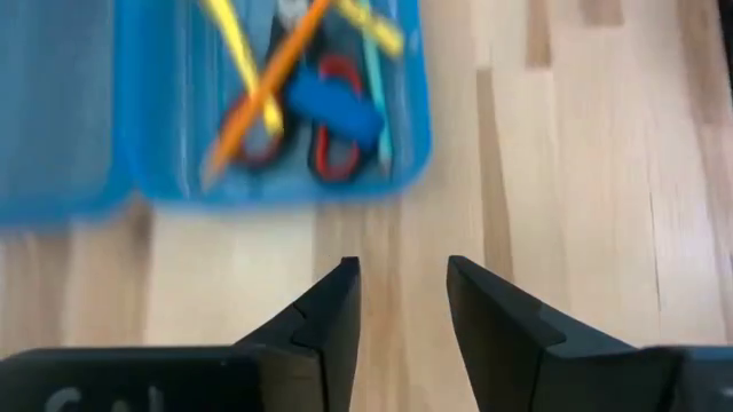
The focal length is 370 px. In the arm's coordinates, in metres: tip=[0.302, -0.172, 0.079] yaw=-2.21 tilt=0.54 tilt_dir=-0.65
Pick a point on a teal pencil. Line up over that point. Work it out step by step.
Teal pencil: pixel (385, 149)
Spot straight below the gripper: (388, 277)
Error right in the picture ≈ -0.001 m
Error up in the picture ≈ 0.069 m
Picture right, in the arm's axes = (cos(yaw), sin(yaw)) = (cos(-2.21), sin(-2.21)) = (-0.597, -0.803)
Picture up, in the arm's axes = (-sin(yaw), cos(yaw)) = (0.803, -0.597)
Move = error right × picture right + error up × picture up = -0.001 × (-0.597, -0.803) + 0.069 × (0.803, -0.597) = (0.056, -0.040) m
New position = tip + move = (0.302, -0.172) + (0.056, -0.040) = (0.358, -0.212) m
Length of the move = √(0.056² + (-0.040)²) = 0.069 m
Lined up already (within 0.02 m)? 0.069 ≥ 0.02, so no
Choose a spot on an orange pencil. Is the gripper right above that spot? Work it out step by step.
Orange pencil: pixel (286, 56)
Spot straight below the gripper: (388, 277)
Error right in the picture ≈ -0.054 m
Error up in the picture ≈ 0.114 m
Picture right, in the arm's axes = (cos(yaw), sin(yaw)) = (cos(-2.21), sin(-2.21)) = (-0.597, -0.803)
Picture up, in the arm's axes = (-sin(yaw), cos(yaw)) = (0.803, -0.597)
Move = error right × picture right + error up × picture up = -0.054 × (-0.597, -0.803) + 0.114 × (0.803, -0.597) = (0.124, -0.025) m
New position = tip + move = (0.302, -0.172) + (0.124, -0.025) = (0.426, -0.197) m
Length of the move = √(0.124² + (-0.025)²) = 0.126 m
Lined up (within 0.02 m)? 0.126 ≥ 0.02, so no
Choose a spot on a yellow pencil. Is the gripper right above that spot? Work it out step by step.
Yellow pencil: pixel (241, 41)
Spot straight below the gripper: (388, 277)
Error right in the picture ≈ -0.078 m
Error up in the picture ≈ 0.122 m
Picture right, in the arm's axes = (cos(yaw), sin(yaw)) = (cos(-2.21), sin(-2.21)) = (-0.597, -0.803)
Picture up, in the arm's axes = (-sin(yaw), cos(yaw)) = (0.803, -0.597)
Move = error right × picture right + error up × picture up = -0.078 × (-0.597, -0.803) + 0.122 × (0.803, -0.597) = (0.145, -0.010) m
New position = tip + move = (0.302, -0.172) + (0.145, -0.010) = (0.447, -0.182) m
Length of the move = √(0.145² + (-0.010)²) = 0.145 m
Lined up (within 0.02 m)? 0.145 ≥ 0.02, so no
